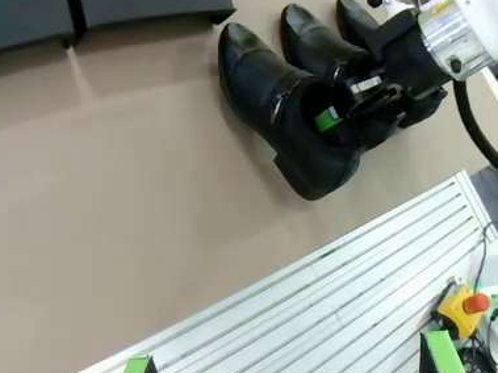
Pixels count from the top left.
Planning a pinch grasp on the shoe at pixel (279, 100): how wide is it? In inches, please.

4.1 in

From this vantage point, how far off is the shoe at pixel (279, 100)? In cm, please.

54.8 cm

